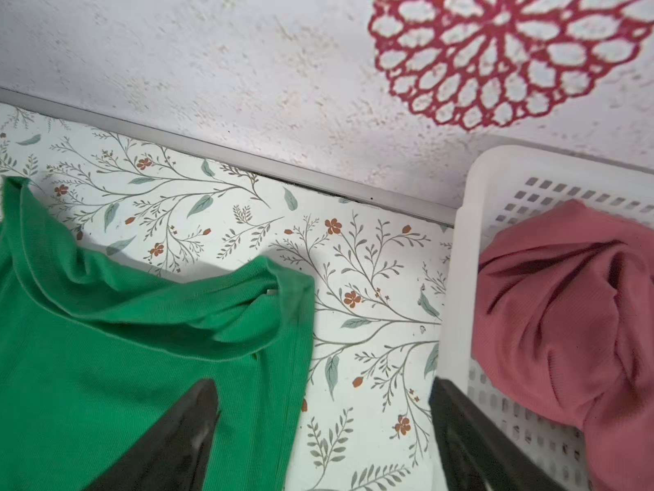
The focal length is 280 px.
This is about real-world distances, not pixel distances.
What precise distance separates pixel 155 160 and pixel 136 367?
0.710 feet

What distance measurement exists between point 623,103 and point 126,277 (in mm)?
430

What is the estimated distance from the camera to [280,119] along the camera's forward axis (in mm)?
299

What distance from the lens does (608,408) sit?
0.622 feet

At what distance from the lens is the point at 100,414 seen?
0.767 feet

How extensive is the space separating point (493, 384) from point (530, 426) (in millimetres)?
42

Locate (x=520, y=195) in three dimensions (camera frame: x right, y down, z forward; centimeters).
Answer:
(15.9, -3.9, 22.5)

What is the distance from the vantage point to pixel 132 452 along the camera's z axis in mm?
64

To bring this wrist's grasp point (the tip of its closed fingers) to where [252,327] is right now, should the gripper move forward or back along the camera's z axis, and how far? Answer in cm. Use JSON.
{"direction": "forward", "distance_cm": 15.4}

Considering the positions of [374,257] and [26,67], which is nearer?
[374,257]

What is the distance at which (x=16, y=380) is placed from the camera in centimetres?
24.3

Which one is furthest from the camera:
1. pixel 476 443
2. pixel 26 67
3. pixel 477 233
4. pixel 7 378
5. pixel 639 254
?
pixel 26 67

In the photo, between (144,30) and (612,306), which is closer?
(612,306)

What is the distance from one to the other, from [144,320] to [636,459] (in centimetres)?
37.7

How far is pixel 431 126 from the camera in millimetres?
254

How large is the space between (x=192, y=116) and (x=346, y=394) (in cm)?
33.7

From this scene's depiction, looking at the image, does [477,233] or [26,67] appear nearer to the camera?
[477,233]

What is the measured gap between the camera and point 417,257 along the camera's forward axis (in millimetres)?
287

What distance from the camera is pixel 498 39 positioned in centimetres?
18.2

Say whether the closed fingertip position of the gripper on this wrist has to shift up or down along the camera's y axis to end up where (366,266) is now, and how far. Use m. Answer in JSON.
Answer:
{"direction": "up", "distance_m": 0.028}

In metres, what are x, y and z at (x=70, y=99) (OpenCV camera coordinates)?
(-0.351, -0.187, 0.368)

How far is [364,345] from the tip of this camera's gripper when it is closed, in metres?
0.170

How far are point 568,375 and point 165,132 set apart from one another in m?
0.461

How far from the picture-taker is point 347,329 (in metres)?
0.262

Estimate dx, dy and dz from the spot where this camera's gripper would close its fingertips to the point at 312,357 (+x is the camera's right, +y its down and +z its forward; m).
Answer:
(-0.012, 0.047, 0.158)

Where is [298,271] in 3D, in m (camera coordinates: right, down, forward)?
(-0.029, 0.024, 0.275)

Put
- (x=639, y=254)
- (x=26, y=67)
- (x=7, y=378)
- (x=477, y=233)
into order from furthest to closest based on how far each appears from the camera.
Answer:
(x=26, y=67) > (x=7, y=378) > (x=639, y=254) > (x=477, y=233)
